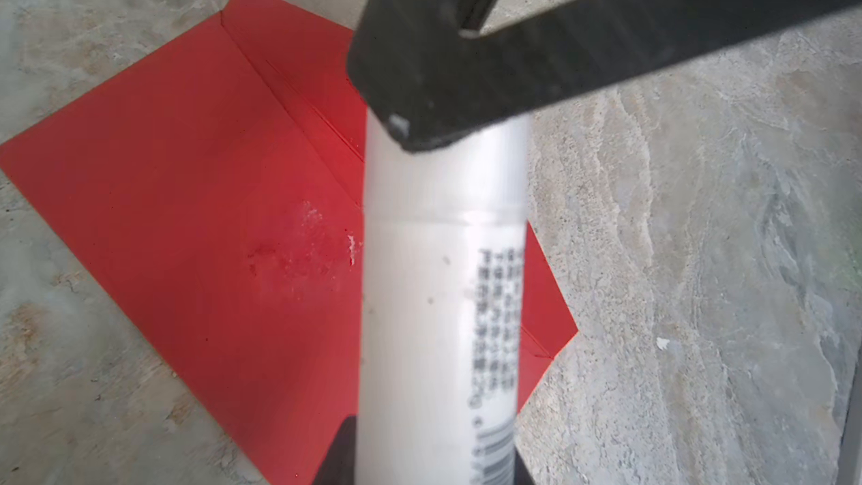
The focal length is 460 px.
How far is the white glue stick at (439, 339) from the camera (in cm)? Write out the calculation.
Actual size ≈ 2.3 cm
Edge pixels: (361, 337), (519, 343)
Size in pixels = √((519 − 361)² + (343 − 337)²) = 158 px
Depth = focal length × actual size / size in pixels = 460 × 2.3 / 158 = 6.7 cm
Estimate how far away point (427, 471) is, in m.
0.063
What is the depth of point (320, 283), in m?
0.192
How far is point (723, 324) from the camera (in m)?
0.235
